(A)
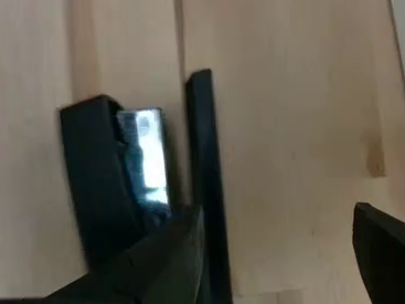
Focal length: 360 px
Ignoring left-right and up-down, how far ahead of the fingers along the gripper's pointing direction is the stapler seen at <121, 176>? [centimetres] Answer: 1.6 centimetres
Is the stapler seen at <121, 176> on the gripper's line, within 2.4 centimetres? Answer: no
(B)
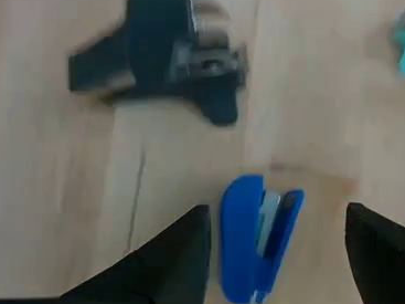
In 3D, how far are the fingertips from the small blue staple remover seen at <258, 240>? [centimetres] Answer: 1.0 centimetres
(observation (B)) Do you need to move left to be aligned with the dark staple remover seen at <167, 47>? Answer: yes
